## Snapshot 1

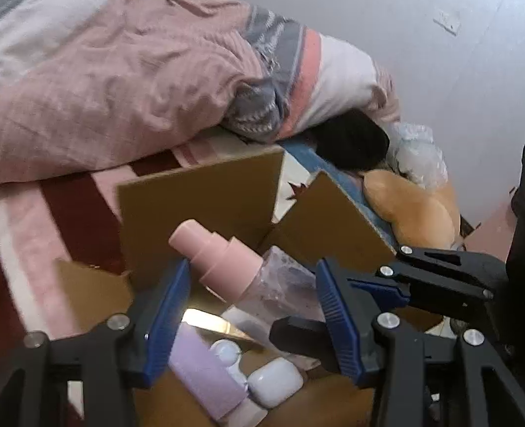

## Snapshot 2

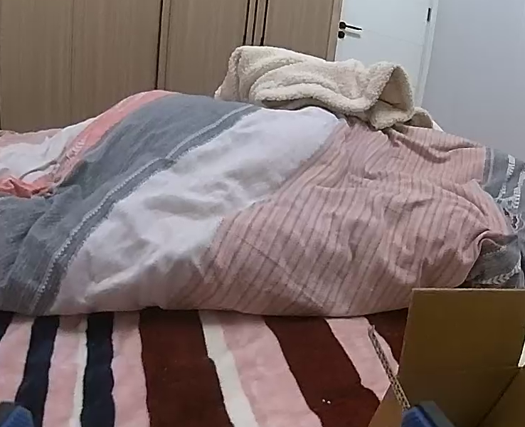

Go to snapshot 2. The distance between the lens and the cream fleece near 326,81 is 36.0 inches.
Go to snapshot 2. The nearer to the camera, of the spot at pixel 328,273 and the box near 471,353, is the box near 471,353.
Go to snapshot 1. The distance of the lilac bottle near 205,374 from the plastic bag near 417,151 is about 17.3 inches.
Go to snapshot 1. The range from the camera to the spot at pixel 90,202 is 12.9 inches.
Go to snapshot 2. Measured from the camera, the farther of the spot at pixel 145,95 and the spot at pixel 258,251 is the spot at pixel 145,95.
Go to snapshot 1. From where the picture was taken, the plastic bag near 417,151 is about 17.4 inches away.
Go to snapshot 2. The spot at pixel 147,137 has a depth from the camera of 25.7 inches.
